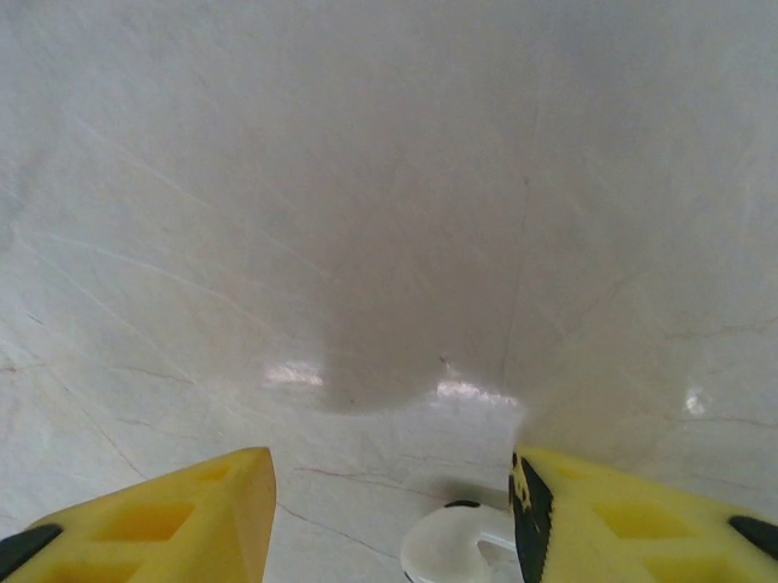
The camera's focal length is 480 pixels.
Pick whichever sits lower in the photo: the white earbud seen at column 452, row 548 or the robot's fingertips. The white earbud seen at column 452, row 548.
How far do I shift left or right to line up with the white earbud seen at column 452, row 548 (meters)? 0.013 metres right.
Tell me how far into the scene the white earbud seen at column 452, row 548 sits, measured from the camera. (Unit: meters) 0.100 metres.
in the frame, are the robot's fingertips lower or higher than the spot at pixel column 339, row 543 Higher.
